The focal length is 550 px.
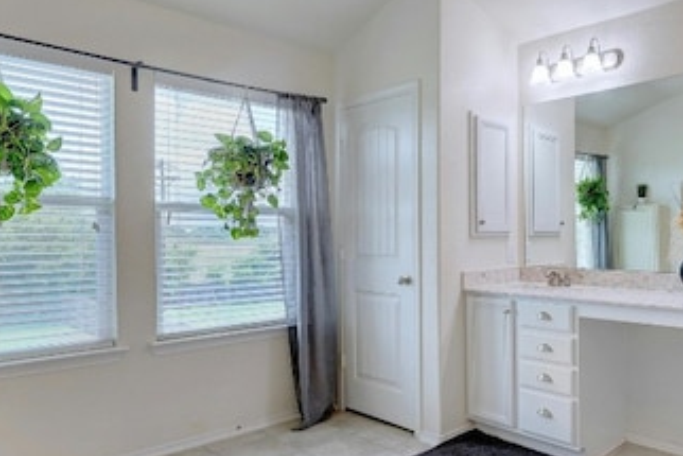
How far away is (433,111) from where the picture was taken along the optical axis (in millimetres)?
3114

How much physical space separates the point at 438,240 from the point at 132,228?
5.31 ft

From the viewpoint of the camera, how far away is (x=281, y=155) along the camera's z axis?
3.39 meters

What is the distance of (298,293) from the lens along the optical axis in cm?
364

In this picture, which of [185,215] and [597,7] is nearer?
[597,7]

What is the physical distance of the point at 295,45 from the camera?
12.3ft

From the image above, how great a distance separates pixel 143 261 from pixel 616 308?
248 cm

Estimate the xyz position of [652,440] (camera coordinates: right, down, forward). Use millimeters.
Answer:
(1730, 1191, 2742)

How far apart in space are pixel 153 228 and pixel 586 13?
272 centimetres

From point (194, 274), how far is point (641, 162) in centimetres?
265

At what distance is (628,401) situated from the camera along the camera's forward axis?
286cm

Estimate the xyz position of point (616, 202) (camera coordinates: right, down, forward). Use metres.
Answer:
(1.60, -0.15, 2.94)

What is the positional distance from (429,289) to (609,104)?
1511 millimetres

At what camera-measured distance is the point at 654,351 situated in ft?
8.98

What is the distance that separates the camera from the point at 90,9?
317cm

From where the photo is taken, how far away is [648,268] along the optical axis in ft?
9.10

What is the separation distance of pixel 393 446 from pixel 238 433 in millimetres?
971

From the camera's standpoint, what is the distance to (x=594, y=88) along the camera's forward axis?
3.03 meters

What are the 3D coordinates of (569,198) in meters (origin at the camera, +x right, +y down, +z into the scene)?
(1.44, -0.19, 3.22)

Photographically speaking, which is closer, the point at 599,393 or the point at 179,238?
the point at 599,393
